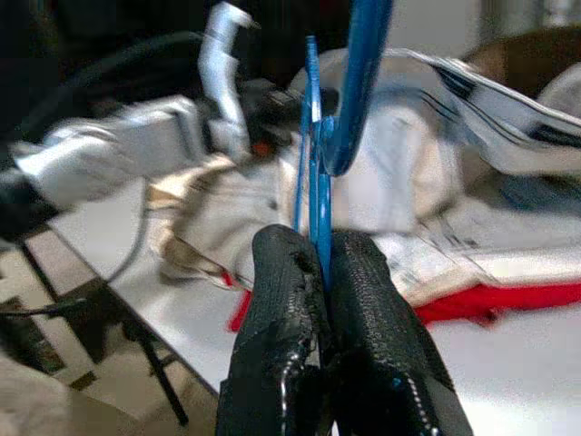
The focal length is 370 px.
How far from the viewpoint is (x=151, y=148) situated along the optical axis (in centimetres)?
29.1

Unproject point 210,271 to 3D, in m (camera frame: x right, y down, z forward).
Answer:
(-0.091, 0.066, 0.418)

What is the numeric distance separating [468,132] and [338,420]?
11.73 inches

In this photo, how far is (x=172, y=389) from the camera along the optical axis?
946 mm

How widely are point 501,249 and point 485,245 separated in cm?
1.3

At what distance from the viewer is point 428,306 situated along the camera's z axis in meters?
0.291

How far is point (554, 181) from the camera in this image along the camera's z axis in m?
0.364

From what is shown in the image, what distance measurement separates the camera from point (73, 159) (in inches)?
10.46

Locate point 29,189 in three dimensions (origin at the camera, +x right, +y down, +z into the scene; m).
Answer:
(-0.186, -0.017, 0.261)

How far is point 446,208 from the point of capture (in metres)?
0.355

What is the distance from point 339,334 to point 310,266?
1.5cm

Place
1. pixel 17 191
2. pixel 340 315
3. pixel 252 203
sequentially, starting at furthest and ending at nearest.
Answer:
pixel 252 203
pixel 17 191
pixel 340 315

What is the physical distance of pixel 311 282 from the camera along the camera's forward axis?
0.069 m

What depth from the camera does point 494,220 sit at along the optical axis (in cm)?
33.8

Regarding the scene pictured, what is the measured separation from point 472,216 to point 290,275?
32.5cm

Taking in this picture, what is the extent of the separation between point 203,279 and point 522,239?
0.324 m

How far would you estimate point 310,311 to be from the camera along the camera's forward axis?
62mm

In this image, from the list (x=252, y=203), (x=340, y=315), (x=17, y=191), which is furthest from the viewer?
(x=252, y=203)

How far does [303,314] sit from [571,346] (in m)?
0.290

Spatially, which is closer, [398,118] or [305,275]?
[305,275]

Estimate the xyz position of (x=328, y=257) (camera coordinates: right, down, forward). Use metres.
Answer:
(0.008, 0.010, 0.081)

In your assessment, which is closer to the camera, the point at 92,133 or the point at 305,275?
the point at 305,275

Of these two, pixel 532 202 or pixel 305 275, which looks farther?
pixel 532 202
